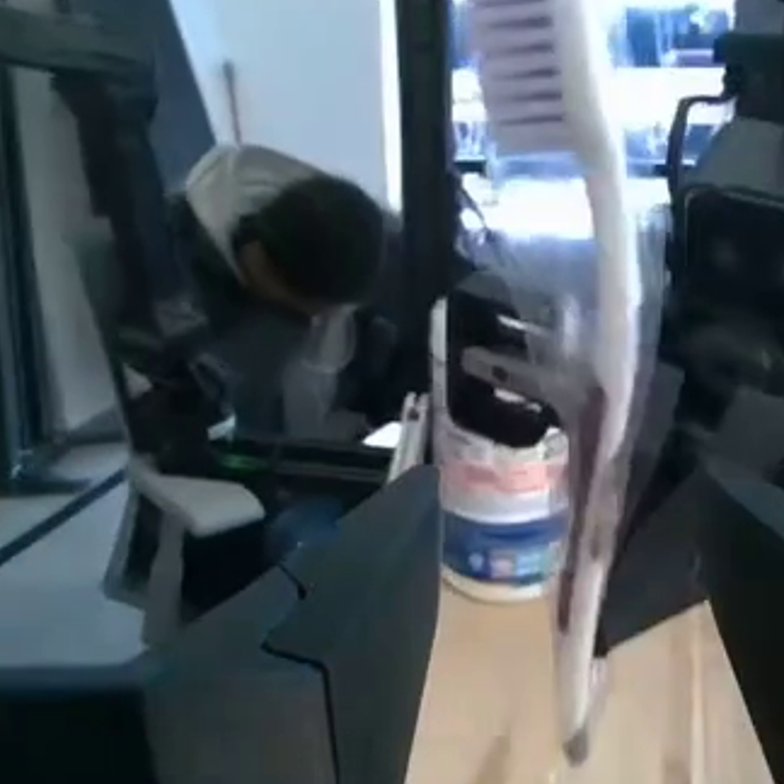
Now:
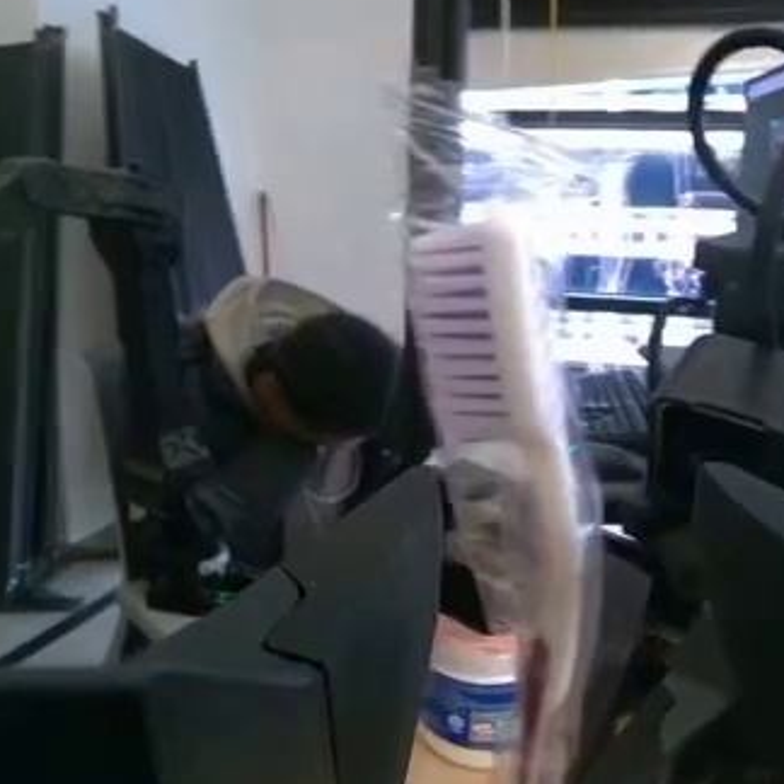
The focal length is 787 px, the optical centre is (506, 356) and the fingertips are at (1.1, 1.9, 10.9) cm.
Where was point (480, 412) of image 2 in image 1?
[540, 117]
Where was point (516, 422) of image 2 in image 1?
[580, 133]
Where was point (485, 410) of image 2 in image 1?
[546, 114]
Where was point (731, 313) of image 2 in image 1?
[760, 102]
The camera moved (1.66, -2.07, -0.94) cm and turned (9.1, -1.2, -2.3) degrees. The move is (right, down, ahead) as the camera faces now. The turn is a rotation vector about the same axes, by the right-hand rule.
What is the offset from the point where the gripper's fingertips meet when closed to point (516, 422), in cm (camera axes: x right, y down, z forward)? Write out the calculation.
Same point in image 1: (580, 133)
Lens distortion: small
With the camera's turn undone = (580, 133) rotated by (-9.1, 1.2, 2.3) degrees = (600, 266)
Parallax in y = 266 - 422 = -156 px
Pixels from centre = 266 - 356 = -90 px
Depth = (focal length * move down - pixels from centre * move ahead) / parallax = (787 * (-2.07) - (-90) * (-0.94)) / (-156) = (-1629.09 - 84.6) / (-156) = -1713.69 / (-156) = 11.0 cm
Right of the camera = (x - centre x) * depth / focal length = (516 - 506) * 11.0 / 787 = 0.1 cm
Down from the camera = (y - centre y) * depth / focal length = (422 - 356) * 11.0 / 787 = 0.9 cm
Offset = (right, down, depth) - fingertips = (0.1, 0.9, 11.0) - (1.1, 1.9, 10.9) = (-1.0, -1.0, 0.1) cm
If I closed now, would that point be between the fingertips? yes
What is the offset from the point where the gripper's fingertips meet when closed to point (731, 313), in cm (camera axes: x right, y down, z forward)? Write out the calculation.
Same point in image 1: (760, 102)
Lens distortion: small
With the camera's turn undone = (760, 102) rotated by (-9.1, 1.2, 2.3) degrees = (776, 243)
Parallax in y = 243 - 313 = -70 px
Pixels from centre = 243 - 356 = -113 px
Depth = (focal length * move down - pixels from centre * move ahead) / parallax = (787 * (-2.07) - (-113) * (-0.94)) / (-70) = (-1629.09 - 106.22) / (-70) = -1735.31 / (-70) = 24.8 cm
Right of the camera = (x - centre x) * depth / focal length = (731 - 506) * 24.8 / 787 = 7.1 cm
Down from the camera = (y - centre y) * depth / focal length = (313 - 356) * 24.8 / 787 = -1.4 cm
Offset = (right, down, depth) - fingertips = (7.1, -1.4, 24.8) - (1.1, 1.9, 10.9) = (6.0, -3.3, 13.9) cm
If I closed now, would that point be between the fingertips? no
